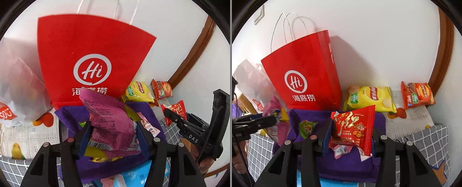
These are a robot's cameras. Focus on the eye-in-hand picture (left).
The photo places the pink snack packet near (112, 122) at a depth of ten centimetres.
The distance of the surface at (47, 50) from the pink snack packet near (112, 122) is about sixteen centimetres.
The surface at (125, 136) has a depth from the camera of ten centimetres.
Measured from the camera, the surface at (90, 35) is eleven centimetres away.
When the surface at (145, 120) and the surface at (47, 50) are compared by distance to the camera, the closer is the surface at (47, 50).
